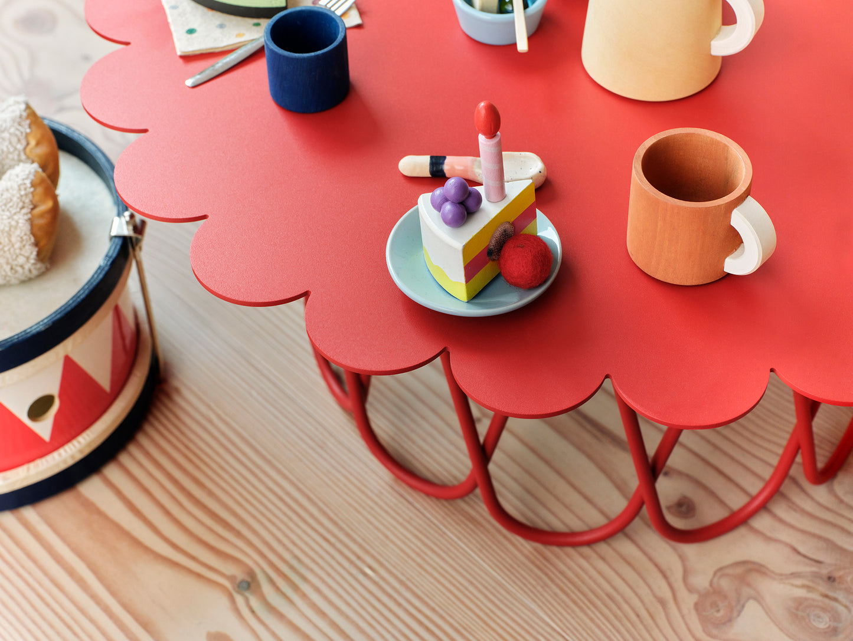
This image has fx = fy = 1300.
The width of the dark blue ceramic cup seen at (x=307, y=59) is 0.061 m.
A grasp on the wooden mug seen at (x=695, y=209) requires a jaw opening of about 0.088 m.
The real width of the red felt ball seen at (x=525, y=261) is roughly 0.035 m.
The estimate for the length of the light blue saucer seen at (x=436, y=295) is 0.109 m.
